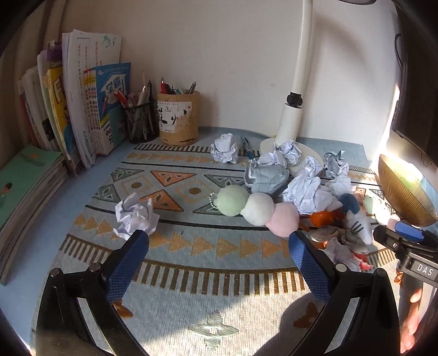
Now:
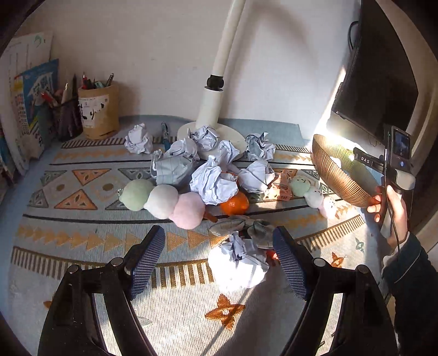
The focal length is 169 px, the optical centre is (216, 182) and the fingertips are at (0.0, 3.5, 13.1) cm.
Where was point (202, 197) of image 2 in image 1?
[298, 207]
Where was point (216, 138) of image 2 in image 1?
[300, 153]
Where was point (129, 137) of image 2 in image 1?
[215, 145]
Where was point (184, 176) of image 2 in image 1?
[280, 186]
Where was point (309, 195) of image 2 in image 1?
[378, 213]
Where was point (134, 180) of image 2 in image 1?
[225, 186]
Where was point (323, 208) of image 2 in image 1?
[389, 225]
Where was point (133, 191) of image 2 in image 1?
[230, 196]
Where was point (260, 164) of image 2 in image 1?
[338, 182]
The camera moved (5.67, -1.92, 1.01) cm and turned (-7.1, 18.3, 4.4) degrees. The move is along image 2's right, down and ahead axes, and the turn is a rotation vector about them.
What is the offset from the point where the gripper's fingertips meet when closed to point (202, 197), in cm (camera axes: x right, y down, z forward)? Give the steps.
Same point in image 1: (298, 207)
Lens distortion: too large to triangulate
Estimated depth ≈ 21.2 cm
Right of the camera = (x - centre x) · depth / focal length = (202 - 216) · 21.2 / 169 = -1.8 cm
Down from the camera = (y - centre y) · depth / focal length = (197 - 182) · 21.2 / 169 = 1.9 cm
From the fingertips = (right, down, depth) - fingertips = (-1.8, 1.9, 21.2) - (0.0, 3.5, 13.1) = (-1.8, -1.6, 8.1) cm
Between the fingers? no
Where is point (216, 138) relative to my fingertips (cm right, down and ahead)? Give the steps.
Same point in image 1: (300, 153)
Lens distortion: too large to triangulate
Estimated depth ≈ 31.9 cm
Right of the camera ≈ -0.1 cm
Down from the camera ≈ -8.7 cm
From the fingertips = (right, down, depth) - fingertips = (-0.1, -8.7, 31.9) - (0.0, 3.5, 13.1) = (-0.1, -12.2, 18.8) cm
Between the fingers? no
